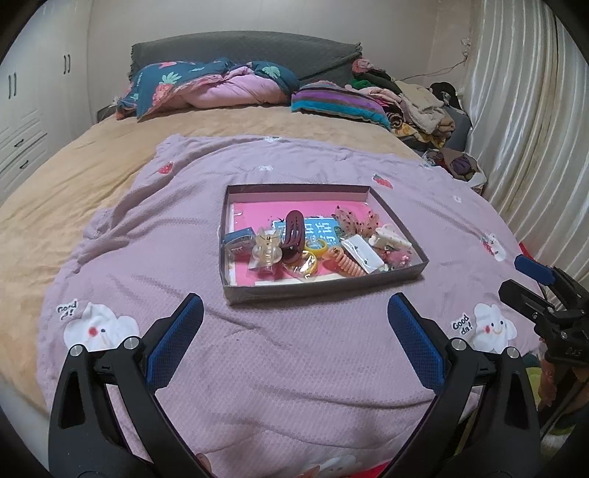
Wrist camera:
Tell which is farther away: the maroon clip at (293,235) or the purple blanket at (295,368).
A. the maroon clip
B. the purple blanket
A

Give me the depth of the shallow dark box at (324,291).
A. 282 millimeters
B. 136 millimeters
A

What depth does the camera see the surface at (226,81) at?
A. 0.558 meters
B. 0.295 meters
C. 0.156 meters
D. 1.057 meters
D

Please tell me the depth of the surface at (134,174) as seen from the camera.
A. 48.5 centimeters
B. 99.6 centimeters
A

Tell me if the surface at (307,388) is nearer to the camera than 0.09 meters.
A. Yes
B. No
B

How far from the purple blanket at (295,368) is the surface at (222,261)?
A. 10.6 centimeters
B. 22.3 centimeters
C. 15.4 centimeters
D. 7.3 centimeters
C

